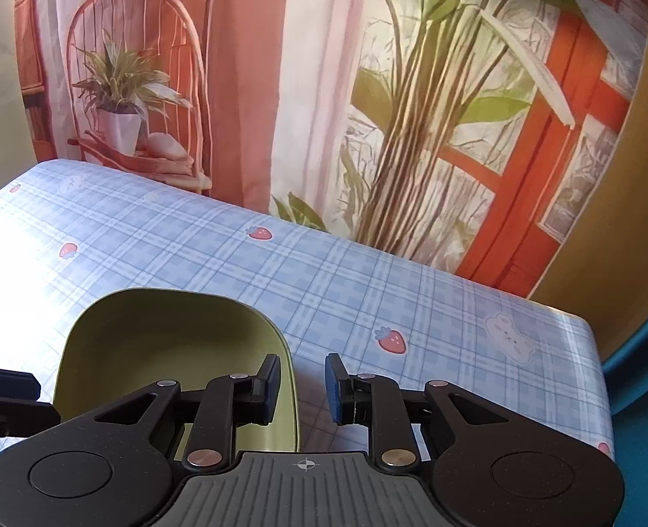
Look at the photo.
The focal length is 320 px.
Q1. Compute the depth of the spot at pixel (239, 102) in camera coordinates. (Unit: mm)
A1. 408 mm.

Q2. Does the spot at pixel (503, 240) appear closer to the camera than the spot at pixel (186, 137) in this picture? Return a boolean.
A2. True

Q3. Check: the spot at pixel (411, 233) nearer than 550 mm to camera? Return a boolean.
A3. True

